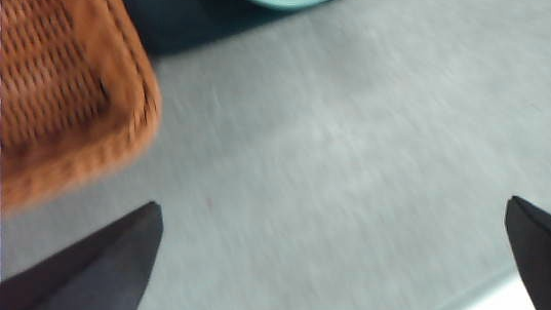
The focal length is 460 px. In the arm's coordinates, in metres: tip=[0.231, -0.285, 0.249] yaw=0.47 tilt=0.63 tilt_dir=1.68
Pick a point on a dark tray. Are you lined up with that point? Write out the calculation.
Dark tray: at (181, 6)
Where the gripper would land if it went straight down: (261, 208)
Gap right in the image ≈ -0.063 m
Gap up in the image ≈ 0.143 m
Image right, in the arm's axes = (cos(yaw), sin(yaw)) = (cos(0.47), sin(0.47)) = (0.892, 0.453)
Image up, in the arm's axes = (-sin(yaw), cos(yaw)) = (-0.453, 0.892)
Move = gap right × image right + gap up × image up = -0.063 × (0.892, 0.453) + 0.143 × (-0.453, 0.892) = (-0.121, 0.099) m
Goal = tip + move = (0.231, -0.285) + (-0.121, 0.099) = (0.110, -0.186) m
Distance to move = √((-0.121)² + 0.099²) = 0.156 m
Lined up (within 0.02 m)? 0.156 ≥ 0.02, so no
